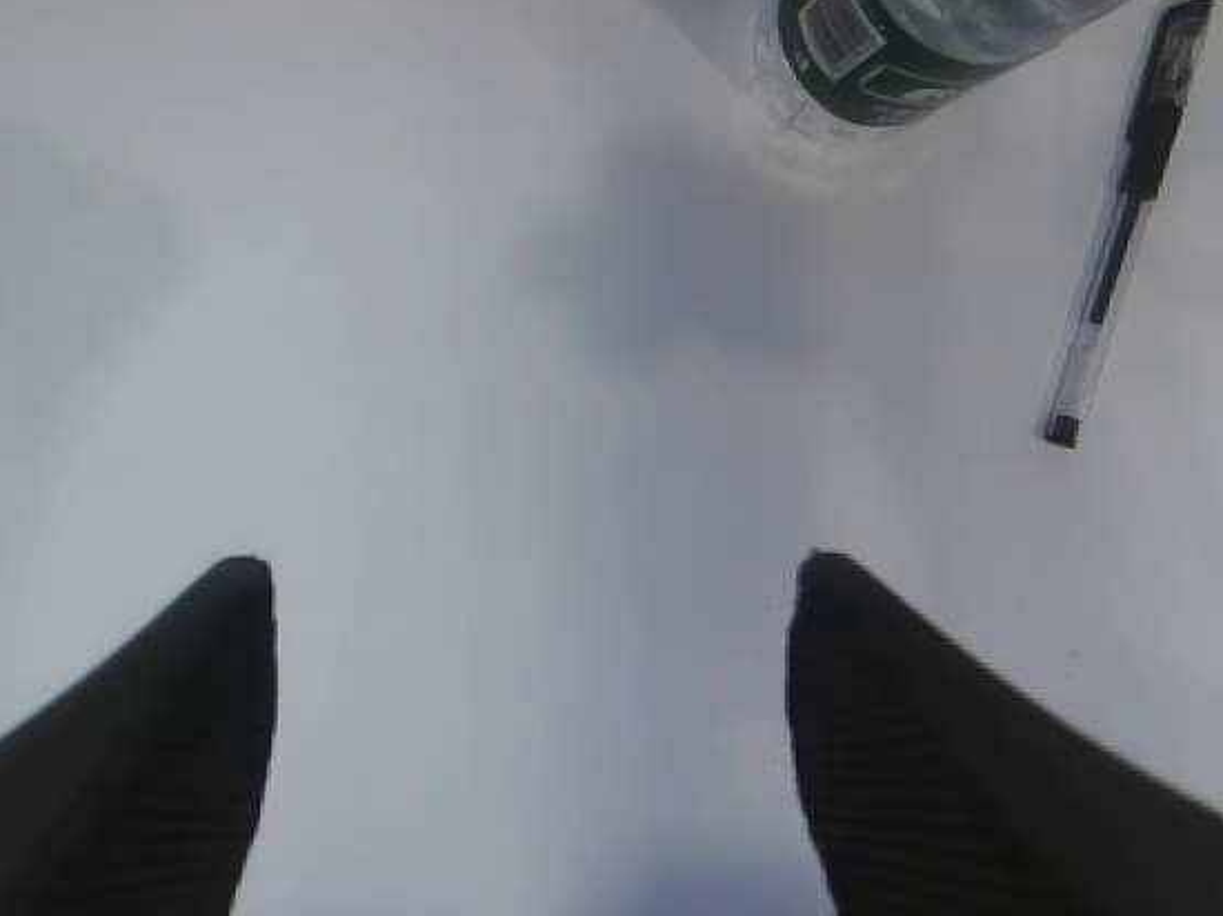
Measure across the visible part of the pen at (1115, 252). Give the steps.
Physical size ~ 14.8 cm
Edge pixels: (1058, 445), (1191, 0)
Apparent size = sqrt((1191 - 1058)**2 + (445 - 0)**2) = 464 px
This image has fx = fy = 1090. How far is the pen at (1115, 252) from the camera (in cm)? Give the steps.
Distance = focal length * physical size / apparent size = 1090 * 14.8 / 464 = 34.8 cm
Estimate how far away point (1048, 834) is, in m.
0.069
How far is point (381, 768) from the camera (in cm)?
30.2
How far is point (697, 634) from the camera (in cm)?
31.6
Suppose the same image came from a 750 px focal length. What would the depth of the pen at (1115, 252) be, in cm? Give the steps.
Distance = focal length * physical size / apparent size = 750 * 14.8 / 464 = 23.9 cm
